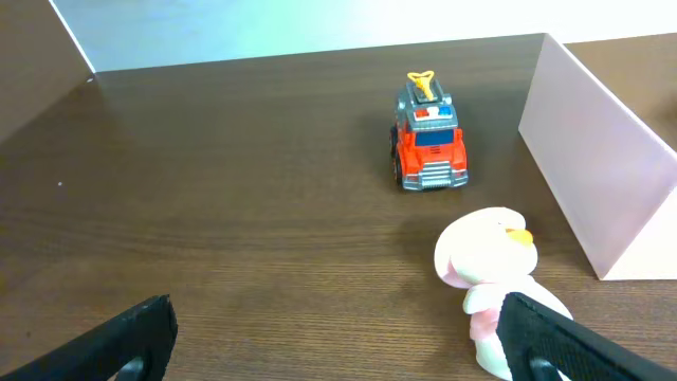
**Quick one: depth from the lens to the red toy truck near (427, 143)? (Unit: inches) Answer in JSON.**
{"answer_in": 11}

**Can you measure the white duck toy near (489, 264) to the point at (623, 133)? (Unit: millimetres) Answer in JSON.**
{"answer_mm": 115}

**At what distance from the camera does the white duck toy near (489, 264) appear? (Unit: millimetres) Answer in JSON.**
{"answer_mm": 211}

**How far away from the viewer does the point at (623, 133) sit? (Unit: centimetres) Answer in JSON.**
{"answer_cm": 21}

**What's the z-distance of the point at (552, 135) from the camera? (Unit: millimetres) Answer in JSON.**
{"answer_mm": 297}

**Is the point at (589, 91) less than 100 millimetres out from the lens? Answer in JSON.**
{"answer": false}

